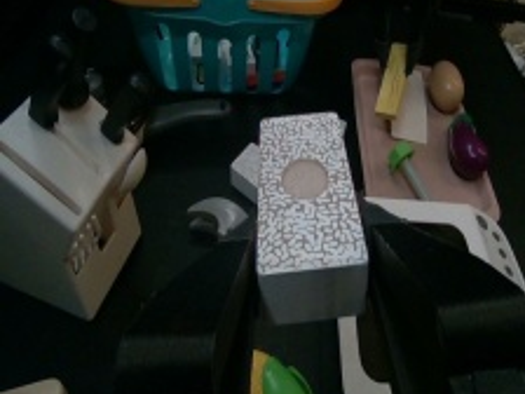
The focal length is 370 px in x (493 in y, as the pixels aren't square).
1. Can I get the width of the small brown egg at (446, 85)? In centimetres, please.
4.5 centimetres
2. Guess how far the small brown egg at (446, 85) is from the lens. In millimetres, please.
490 millimetres
